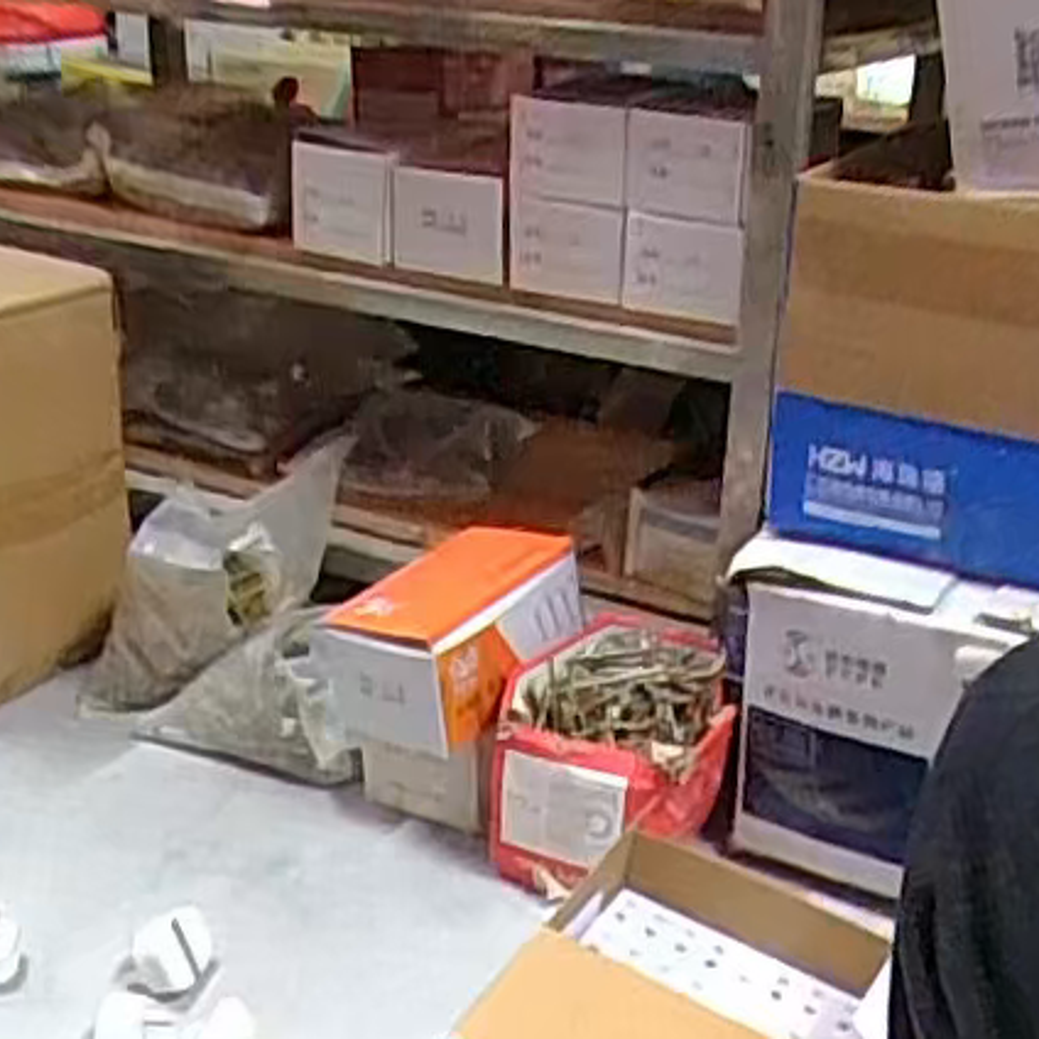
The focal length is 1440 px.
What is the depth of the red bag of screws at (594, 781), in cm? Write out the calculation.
Endpoints: (596, 616), (596, 865)
Physical size ≈ 17.7 cm
Apparent size = 865 − 616 = 249 px
Depth = focal length × physical size ÷ apparent size = 1440 × 17.7 ÷ 249 = 102.4 cm
